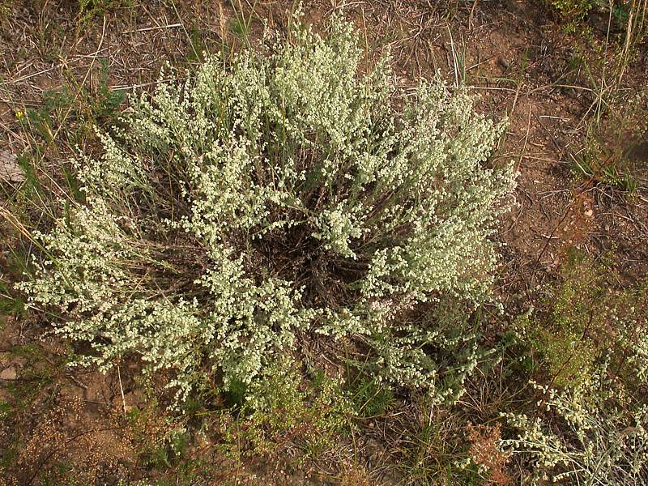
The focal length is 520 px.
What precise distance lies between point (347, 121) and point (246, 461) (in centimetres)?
195

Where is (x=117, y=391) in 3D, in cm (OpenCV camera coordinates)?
(-111, 80, 279)

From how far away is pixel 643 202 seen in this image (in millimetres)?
3498

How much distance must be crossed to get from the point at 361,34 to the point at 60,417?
315 centimetres

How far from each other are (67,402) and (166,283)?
31.0 inches

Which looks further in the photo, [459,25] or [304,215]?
[459,25]

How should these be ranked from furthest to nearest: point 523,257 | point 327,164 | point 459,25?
1. point 459,25
2. point 523,257
3. point 327,164

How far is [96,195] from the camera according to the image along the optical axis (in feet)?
9.52

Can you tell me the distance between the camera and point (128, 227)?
9.79 ft

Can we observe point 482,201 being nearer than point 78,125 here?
Yes

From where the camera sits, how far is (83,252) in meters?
2.69

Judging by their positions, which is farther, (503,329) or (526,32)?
(526,32)

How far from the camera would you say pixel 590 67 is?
3.86 m

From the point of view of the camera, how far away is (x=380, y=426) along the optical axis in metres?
2.82

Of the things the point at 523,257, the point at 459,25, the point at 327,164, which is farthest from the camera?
the point at 459,25

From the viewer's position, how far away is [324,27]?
3.74 metres

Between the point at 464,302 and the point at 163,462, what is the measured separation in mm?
1832

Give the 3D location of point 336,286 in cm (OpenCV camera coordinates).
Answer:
(7, 25, 301)

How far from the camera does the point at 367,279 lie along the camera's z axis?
2666 millimetres

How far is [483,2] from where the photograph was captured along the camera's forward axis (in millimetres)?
4031

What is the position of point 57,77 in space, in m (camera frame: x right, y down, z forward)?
(-1.83, -1.13, 3.56)

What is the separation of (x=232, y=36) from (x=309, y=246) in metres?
1.72

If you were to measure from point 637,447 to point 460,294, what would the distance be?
125cm
